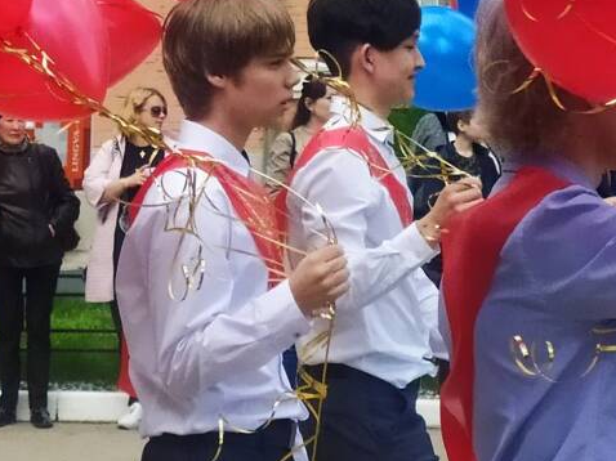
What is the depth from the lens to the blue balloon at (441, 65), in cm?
481.6
